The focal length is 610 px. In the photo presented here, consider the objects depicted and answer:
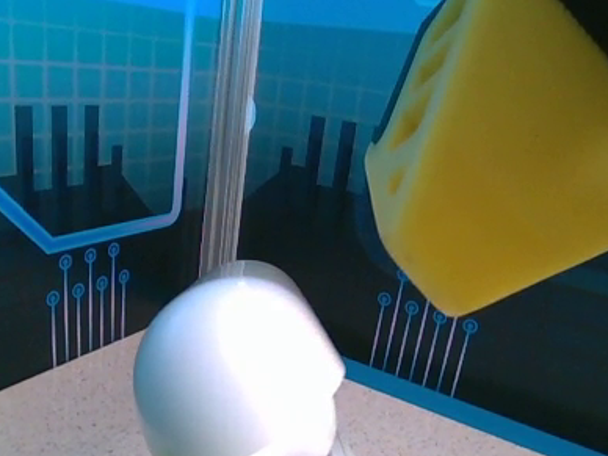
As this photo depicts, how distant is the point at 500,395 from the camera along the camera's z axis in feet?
2.40

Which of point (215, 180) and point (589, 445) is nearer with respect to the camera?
point (589, 445)

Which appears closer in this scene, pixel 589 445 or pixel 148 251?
pixel 589 445

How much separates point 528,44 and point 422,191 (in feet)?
0.11

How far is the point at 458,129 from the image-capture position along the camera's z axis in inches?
3.51

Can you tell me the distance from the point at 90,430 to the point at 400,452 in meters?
0.31

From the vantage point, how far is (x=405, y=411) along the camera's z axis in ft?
2.27

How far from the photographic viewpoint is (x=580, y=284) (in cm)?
67.2

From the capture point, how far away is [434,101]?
0.09 meters

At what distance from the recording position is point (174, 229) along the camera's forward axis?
81.5cm

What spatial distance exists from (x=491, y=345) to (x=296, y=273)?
26.8cm

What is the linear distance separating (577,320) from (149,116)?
0.54 metres

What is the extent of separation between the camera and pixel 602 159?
0.319 ft

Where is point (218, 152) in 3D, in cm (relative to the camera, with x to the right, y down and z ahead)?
(-11.8, -10.2, 84.3)

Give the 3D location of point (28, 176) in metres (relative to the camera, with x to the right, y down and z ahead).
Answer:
(-0.277, -0.053, 0.597)

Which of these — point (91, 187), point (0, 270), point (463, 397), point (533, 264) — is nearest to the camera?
point (533, 264)

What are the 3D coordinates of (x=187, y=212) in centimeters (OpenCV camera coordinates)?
(-16.0, -2.1, 83.1)

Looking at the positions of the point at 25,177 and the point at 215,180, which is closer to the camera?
the point at 25,177

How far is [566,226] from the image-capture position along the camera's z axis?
91 millimetres

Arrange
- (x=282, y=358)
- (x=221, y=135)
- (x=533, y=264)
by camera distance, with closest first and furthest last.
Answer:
(x=282, y=358) < (x=533, y=264) < (x=221, y=135)

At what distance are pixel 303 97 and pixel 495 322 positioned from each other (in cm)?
36.2

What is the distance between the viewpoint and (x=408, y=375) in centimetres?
78.5
